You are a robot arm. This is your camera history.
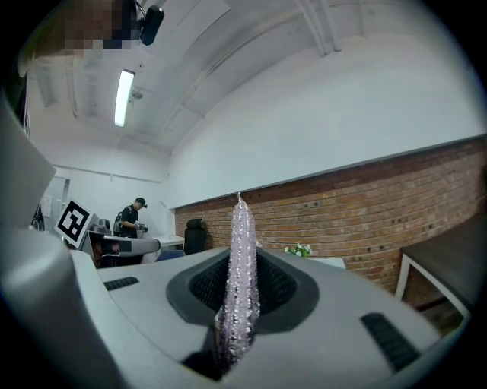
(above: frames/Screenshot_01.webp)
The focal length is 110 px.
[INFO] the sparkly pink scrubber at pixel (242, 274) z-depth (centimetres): 6
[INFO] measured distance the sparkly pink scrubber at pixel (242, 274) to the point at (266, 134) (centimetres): 118
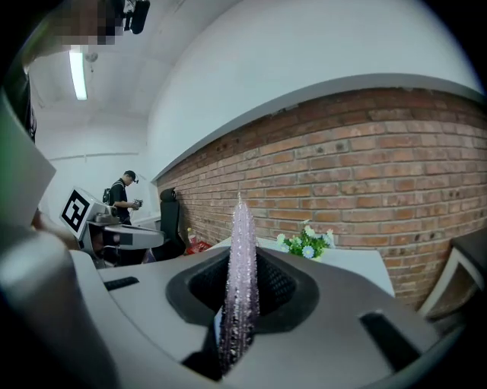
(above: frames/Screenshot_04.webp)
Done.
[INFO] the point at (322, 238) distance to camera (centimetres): 28
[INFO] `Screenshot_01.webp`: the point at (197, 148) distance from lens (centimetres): 192
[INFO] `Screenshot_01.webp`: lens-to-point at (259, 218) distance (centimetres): 116
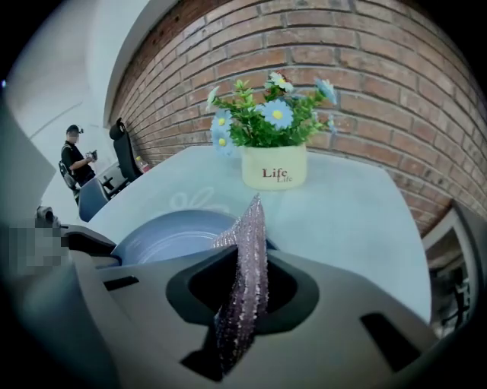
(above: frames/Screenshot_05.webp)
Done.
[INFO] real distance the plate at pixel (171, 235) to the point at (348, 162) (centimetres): 42
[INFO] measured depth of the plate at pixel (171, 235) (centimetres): 14
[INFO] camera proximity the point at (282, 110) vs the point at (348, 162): point at (282, 110)
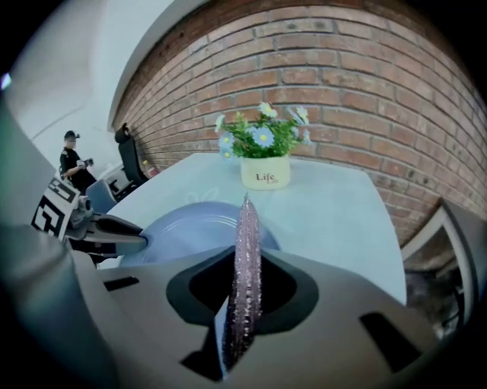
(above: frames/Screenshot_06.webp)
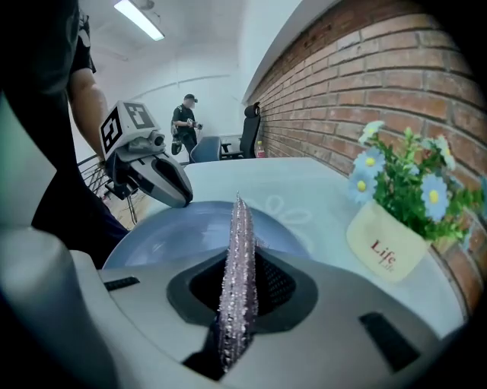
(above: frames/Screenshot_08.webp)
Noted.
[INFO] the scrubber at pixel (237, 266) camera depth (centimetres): 6
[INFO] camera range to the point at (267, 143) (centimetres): 120
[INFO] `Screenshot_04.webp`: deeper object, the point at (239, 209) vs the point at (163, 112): point at (163, 112)
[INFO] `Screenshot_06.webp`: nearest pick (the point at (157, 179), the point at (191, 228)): point at (191, 228)
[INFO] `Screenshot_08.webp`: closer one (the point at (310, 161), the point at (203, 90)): point at (310, 161)
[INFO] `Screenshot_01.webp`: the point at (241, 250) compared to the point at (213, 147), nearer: point at (241, 250)
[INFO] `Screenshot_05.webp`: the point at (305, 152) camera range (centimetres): 17
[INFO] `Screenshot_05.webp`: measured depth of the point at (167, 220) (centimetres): 14
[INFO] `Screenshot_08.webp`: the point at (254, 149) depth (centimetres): 141
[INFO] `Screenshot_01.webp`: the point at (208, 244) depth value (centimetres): 165
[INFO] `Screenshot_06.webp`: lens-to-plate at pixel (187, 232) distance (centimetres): 19
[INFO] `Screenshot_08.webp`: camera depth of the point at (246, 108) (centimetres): 125
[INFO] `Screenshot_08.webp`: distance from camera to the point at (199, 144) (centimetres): 107
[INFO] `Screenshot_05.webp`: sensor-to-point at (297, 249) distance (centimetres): 12
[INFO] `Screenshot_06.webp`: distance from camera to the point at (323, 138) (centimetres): 31
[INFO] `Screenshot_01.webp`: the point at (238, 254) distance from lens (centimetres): 7
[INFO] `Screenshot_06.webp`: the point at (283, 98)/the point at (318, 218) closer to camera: point at (318, 218)
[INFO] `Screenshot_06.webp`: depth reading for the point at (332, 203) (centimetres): 20
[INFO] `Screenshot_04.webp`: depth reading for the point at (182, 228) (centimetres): 148
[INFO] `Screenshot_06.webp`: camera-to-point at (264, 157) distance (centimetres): 23
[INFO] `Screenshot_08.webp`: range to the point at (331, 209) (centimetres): 20
